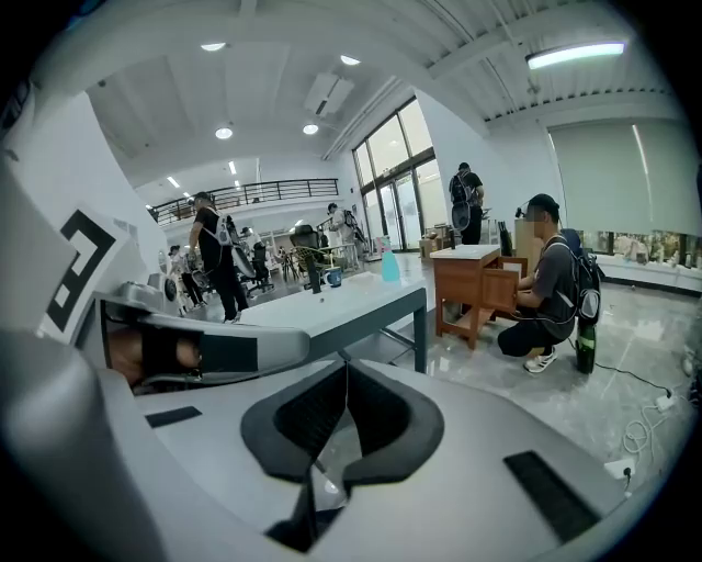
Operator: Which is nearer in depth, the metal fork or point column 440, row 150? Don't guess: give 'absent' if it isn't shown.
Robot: absent
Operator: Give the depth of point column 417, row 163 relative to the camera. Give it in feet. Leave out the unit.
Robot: 11.8
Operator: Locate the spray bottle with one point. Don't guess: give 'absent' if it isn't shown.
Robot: column 387, row 266
